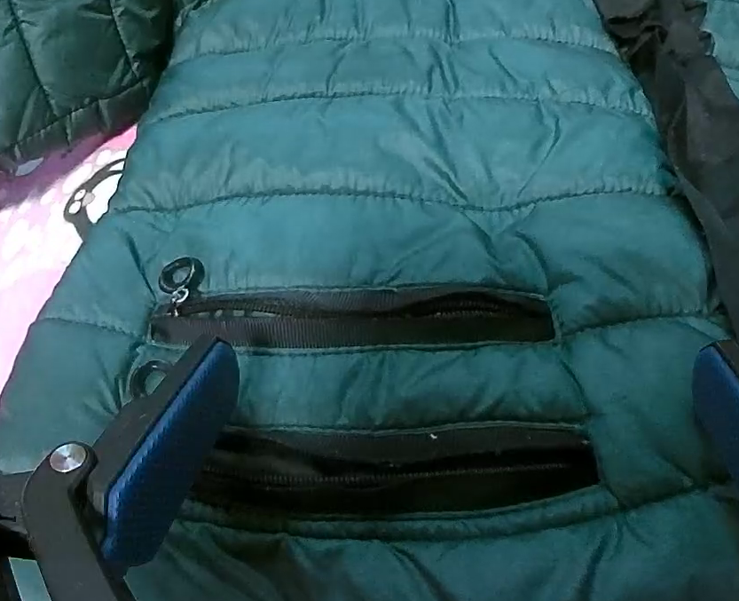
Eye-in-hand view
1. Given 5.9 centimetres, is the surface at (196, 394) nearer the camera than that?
No
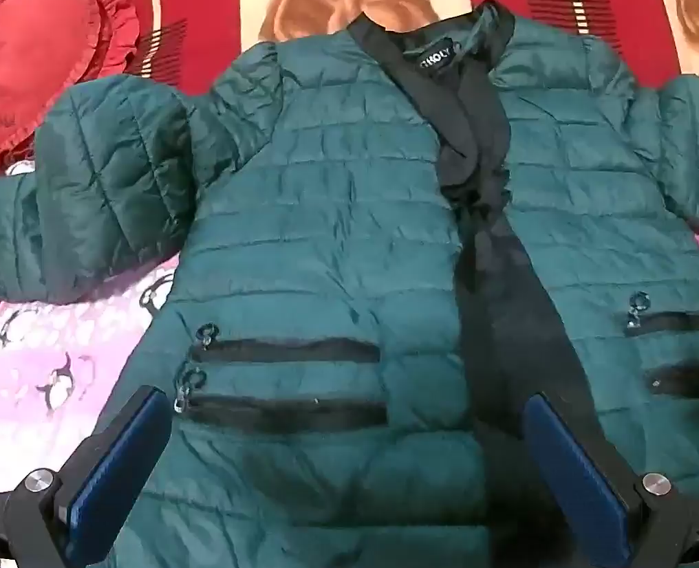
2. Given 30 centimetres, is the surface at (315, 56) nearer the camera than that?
No
